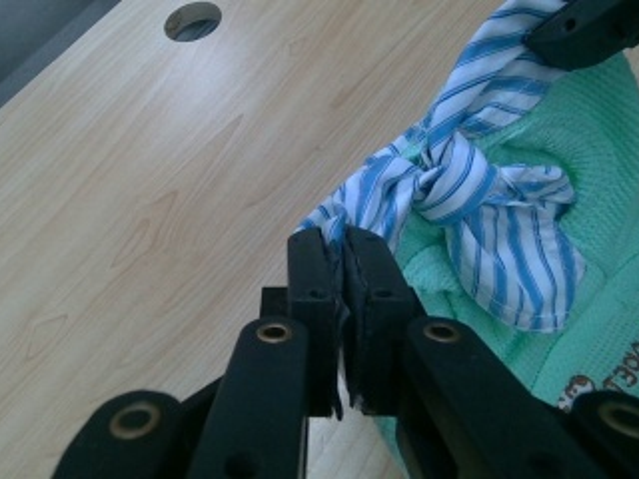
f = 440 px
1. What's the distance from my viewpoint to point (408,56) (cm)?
30.7 centimeters, roughly.
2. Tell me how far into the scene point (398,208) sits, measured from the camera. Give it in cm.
Roughly 10.4 centimeters from the viewpoint.
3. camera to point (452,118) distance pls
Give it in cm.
It's about 11.2 centimeters away.
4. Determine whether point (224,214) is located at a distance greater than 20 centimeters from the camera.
yes
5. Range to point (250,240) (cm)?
Depth: 25.4 centimeters.
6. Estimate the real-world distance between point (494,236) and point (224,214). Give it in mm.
approx 171 millimeters
